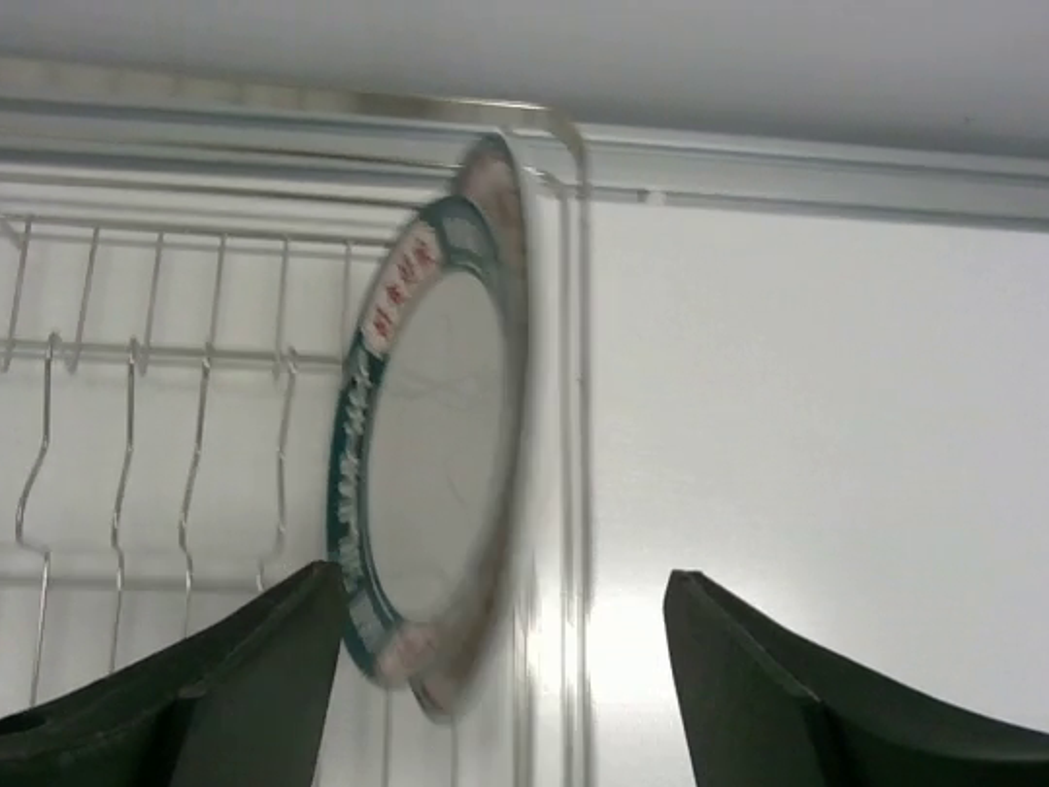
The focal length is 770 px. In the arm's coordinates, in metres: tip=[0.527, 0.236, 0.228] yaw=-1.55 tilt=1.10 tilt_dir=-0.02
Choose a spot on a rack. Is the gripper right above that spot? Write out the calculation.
Rack: at (115, 296)
Spot straight below the gripper: (478, 613)
Error right in the picture ≈ -0.178 m
Error up in the picture ≈ 0.167 m
Picture right, in the arm's axes = (cos(yaw), sin(yaw)) = (cos(-1.55), sin(-1.55)) = (0.021, -1.000)
Picture up, in the arm's axes = (-sin(yaw), cos(yaw)) = (1.000, 0.021)
Move = error right * picture right + error up * picture up = -0.178 * (0.021, -1.000) + 0.167 * (1.000, 0.021) = (0.163, 0.182) m
Target = tip + move = (0.527, 0.236) + (0.163, 0.182) = (0.690, 0.418) m
Length of the move = sqrt(0.163^2 + 0.182^2) = 0.244 m
Lined up (within 0.02 m)? 0.244 >= 0.02, so no
